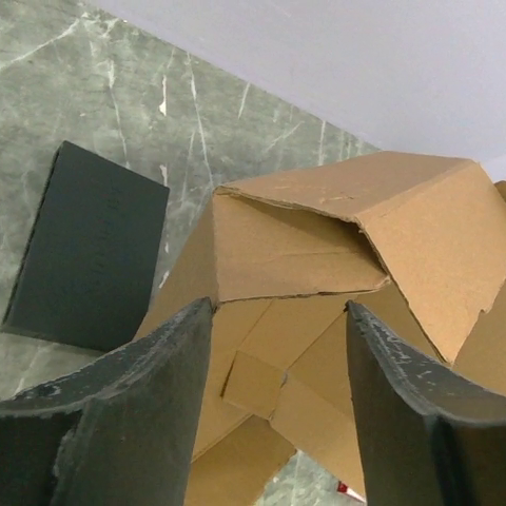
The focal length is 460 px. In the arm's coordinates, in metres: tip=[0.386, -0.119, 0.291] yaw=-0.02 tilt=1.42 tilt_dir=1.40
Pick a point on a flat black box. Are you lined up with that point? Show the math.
Flat black box: pixel (90, 248)
Spot straight below the gripper: (17, 399)
Gap right in the image ~ 0.015 m
Gap up in the image ~ 0.117 m
Image right, in the arm's axes = (cos(yaw), sin(yaw)) = (cos(-0.02), sin(-0.02)) = (1.000, -0.020)
Image up, in the arm's axes = (-sin(yaw), cos(yaw)) = (0.020, 1.000)
Move = gap right * image right + gap up * image up = 0.015 * (1.000, -0.020) + 0.117 * (0.020, 1.000) = (0.017, 0.117) m
Goal = tip + move = (0.386, -0.119) + (0.017, 0.117) = (0.403, -0.002) m
Distance to move = sqrt(0.017**2 + 0.117**2) = 0.118 m
Lined up (within 0.02 m)? 0.118 >= 0.02, so no
